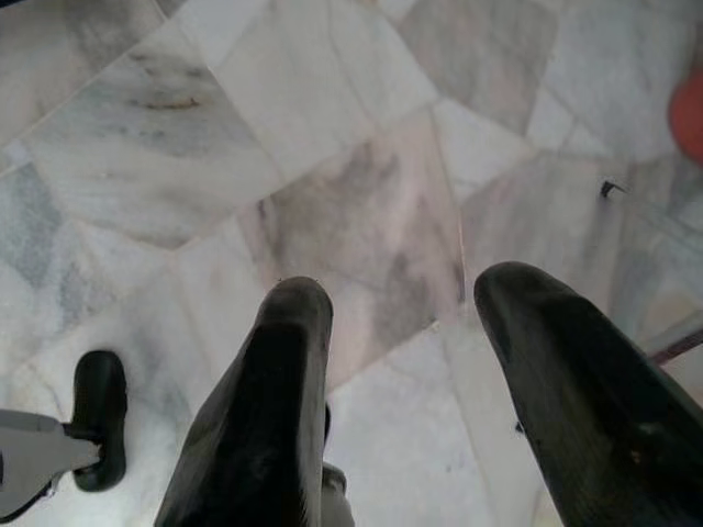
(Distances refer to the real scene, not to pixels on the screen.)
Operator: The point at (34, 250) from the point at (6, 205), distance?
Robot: ~83 mm
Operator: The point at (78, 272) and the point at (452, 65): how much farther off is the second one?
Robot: It's 102 mm farther away.
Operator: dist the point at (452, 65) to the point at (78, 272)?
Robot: About 689 mm.
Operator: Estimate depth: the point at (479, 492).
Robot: 664 mm from the camera.
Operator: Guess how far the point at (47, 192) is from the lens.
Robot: Estimated at 669 mm.
